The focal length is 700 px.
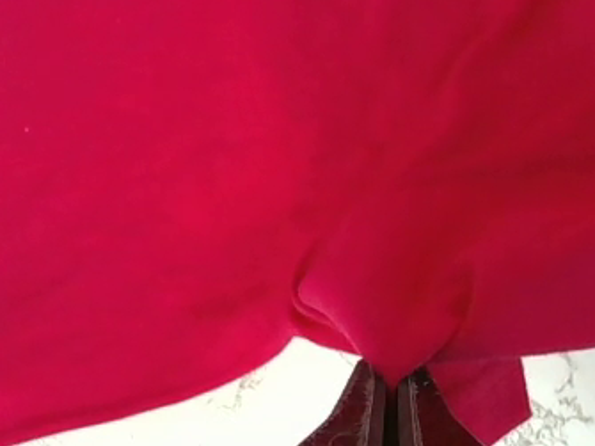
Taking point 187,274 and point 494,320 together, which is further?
point 187,274

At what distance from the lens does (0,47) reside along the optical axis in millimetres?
312

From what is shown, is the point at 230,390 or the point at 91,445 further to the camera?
the point at 91,445

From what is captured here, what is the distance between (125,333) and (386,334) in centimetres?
20.2

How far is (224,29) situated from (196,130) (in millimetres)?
42

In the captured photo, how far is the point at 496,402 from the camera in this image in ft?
0.54

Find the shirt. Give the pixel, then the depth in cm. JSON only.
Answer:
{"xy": [389, 340], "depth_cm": 14.6}

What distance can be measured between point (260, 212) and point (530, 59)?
0.394 ft

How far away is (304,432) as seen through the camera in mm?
314

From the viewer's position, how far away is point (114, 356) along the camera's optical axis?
0.33m

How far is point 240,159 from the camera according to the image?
284 millimetres

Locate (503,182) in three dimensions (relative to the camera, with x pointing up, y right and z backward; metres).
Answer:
(0.014, 0.068, -0.225)

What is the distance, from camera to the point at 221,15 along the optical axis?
0.27 meters

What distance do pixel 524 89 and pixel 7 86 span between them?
0.21 meters

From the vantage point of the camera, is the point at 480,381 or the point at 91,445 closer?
the point at 480,381

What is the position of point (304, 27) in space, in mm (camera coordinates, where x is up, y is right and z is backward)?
(69, 3, -257)

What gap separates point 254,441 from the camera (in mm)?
327

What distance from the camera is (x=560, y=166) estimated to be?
8.60 inches
